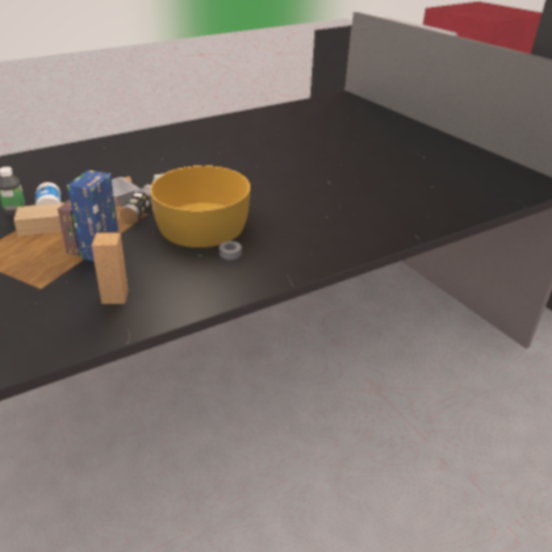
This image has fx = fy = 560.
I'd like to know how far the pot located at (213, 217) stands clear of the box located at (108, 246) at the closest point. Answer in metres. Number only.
0.198
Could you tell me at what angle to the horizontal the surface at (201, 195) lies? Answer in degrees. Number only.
77
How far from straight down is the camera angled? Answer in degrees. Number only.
55
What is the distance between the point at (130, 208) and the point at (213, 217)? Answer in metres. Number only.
0.254
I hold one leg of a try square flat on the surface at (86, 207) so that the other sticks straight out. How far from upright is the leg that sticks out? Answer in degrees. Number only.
90
